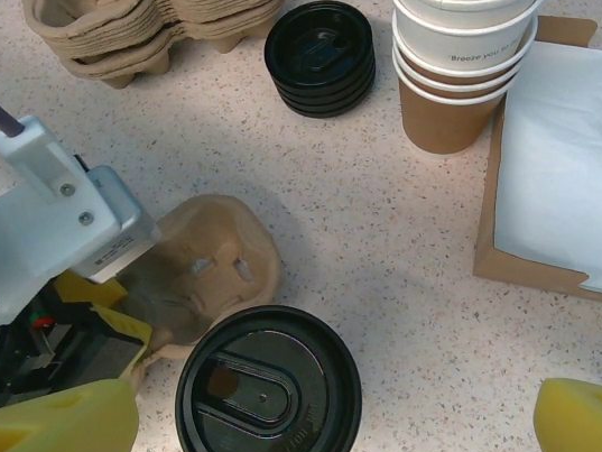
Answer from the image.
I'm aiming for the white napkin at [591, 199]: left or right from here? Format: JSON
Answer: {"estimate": "right"}
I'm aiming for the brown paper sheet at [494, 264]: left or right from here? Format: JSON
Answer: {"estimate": "right"}
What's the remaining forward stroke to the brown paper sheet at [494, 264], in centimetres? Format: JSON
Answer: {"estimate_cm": 19.0}
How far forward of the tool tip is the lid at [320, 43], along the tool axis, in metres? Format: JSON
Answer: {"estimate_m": 0.345}
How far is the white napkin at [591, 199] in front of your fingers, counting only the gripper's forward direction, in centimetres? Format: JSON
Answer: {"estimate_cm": 22.6}
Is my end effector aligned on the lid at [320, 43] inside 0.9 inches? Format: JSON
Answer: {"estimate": false}
